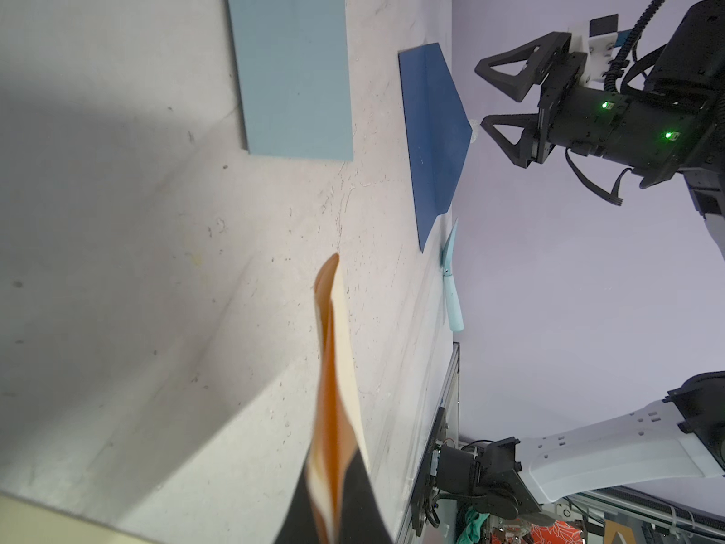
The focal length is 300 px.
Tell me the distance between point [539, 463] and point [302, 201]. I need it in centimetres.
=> 45.9 centimetres
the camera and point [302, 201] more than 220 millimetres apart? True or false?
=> false
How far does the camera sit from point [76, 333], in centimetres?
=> 8.1 centimetres
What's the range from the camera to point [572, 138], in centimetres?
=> 34.9 centimetres
